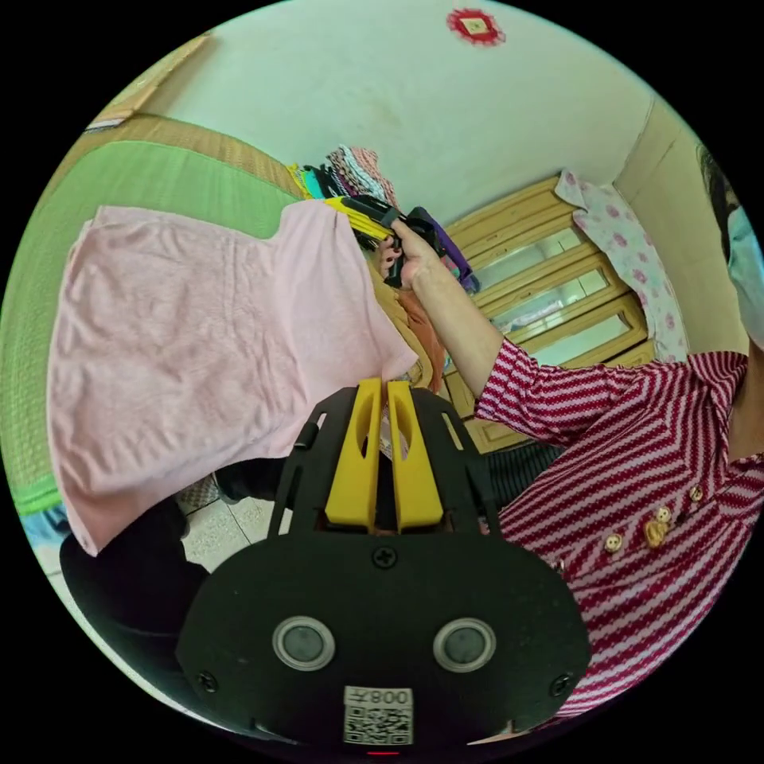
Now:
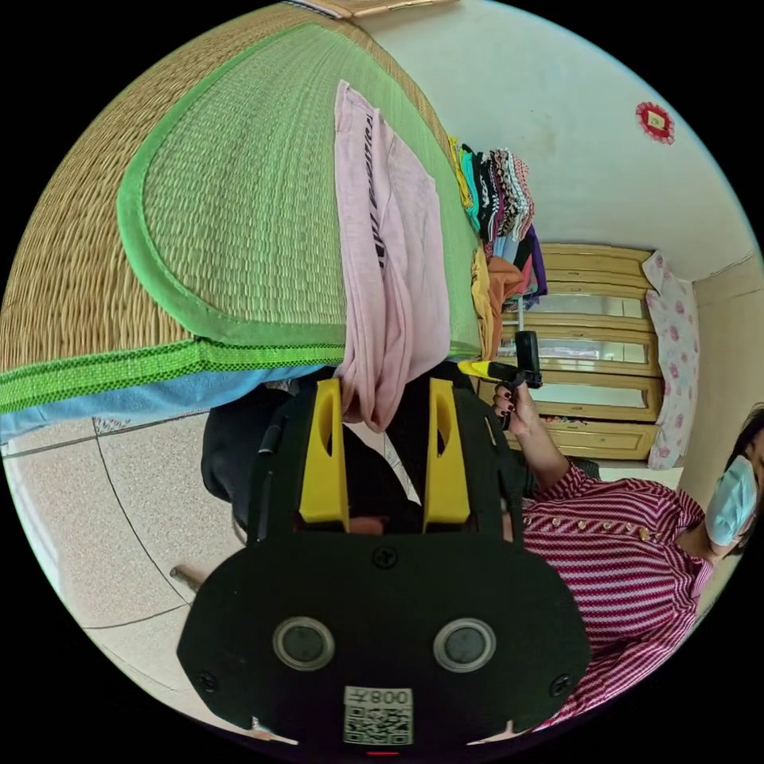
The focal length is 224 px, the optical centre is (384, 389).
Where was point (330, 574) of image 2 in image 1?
on the gripper
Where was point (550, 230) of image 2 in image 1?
[447, 209]
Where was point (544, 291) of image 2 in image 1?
[468, 270]
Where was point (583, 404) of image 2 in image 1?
[571, 360]
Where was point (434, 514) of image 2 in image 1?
on the gripper
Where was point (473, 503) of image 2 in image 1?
on the gripper
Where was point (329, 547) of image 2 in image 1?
on the gripper
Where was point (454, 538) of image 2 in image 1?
on the gripper
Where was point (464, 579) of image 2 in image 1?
on the gripper
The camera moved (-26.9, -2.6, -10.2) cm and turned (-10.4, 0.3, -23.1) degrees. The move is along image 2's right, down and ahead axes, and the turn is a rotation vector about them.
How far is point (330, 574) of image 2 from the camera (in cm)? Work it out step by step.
In image 1: it moves with the camera, so can't triangulate
Depth by eye ~ 4.3 cm
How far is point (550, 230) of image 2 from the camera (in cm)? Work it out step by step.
In image 1: (447, 209)
Lens distortion: too large to triangulate
Depth by eye ~ 118.4 cm
